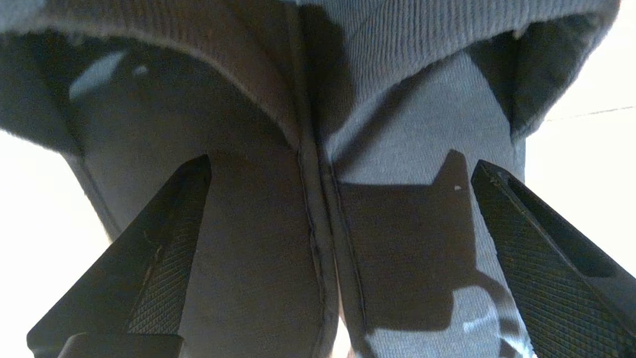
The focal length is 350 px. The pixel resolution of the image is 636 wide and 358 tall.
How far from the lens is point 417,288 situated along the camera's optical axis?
0.404 ft

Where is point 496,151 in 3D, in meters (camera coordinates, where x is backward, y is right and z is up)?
(-0.136, 0.069, 0.011)

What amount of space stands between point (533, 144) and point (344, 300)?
4.70 inches

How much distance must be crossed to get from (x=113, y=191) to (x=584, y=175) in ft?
0.68

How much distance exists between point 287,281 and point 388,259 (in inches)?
1.37

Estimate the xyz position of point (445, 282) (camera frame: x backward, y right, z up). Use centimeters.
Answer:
(-12.7, 4.6, -3.7)

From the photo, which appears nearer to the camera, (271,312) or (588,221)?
(271,312)

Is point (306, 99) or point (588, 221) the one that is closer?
point (306, 99)

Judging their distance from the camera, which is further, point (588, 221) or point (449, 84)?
point (588, 221)

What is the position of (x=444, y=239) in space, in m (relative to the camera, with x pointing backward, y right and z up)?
(-0.130, 0.047, -0.022)

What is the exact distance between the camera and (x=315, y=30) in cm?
11.9

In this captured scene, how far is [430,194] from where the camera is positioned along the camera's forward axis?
0.457 ft

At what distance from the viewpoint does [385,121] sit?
0.13 m

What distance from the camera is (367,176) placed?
0.14 m

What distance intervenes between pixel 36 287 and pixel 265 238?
97 millimetres

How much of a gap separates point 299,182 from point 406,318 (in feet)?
0.20

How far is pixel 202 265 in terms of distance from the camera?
112 millimetres

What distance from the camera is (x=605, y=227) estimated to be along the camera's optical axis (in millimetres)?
181

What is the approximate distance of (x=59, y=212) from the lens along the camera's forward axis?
0.13 m

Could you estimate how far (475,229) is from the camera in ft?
0.43

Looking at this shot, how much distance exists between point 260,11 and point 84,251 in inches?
4.41
